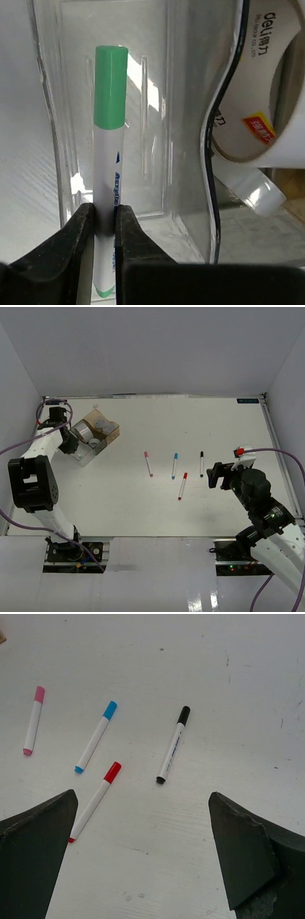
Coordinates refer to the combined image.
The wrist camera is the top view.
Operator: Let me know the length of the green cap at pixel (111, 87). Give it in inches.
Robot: Roughly 1.2 in at its longest.
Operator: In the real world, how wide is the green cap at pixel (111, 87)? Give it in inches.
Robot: 0.5 in wide.
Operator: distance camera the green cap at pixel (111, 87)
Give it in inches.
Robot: Roughly 4.6 in.
